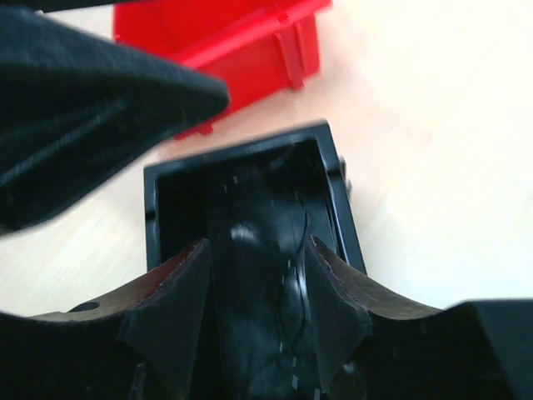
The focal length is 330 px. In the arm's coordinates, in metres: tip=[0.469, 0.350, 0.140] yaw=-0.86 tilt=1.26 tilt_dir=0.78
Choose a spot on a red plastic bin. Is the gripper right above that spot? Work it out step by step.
Red plastic bin: at (258, 45)
Where the gripper would land: (291, 279)
Gap right in the picture: about -0.006 m
Gap up in the picture: about 0.151 m
Picture right, in the arm's axes = (cos(yaw), sin(yaw)) = (cos(-0.86), sin(-0.86)) = (0.652, -0.758)
Picture up, in the arm's axes = (-sin(yaw), cos(yaw)) = (0.758, 0.652)
Move = gap right * picture right + gap up * picture up = -0.006 * (0.652, -0.758) + 0.151 * (0.758, 0.652) = (0.111, 0.103) m
Target = tip + move = (0.469, 0.350) + (0.111, 0.103) = (0.580, 0.453) m
Length of the move = sqrt(0.111^2 + 0.103^2) = 0.151 m
Lined up (within 0.02 m)? 0.151 >= 0.02, so no
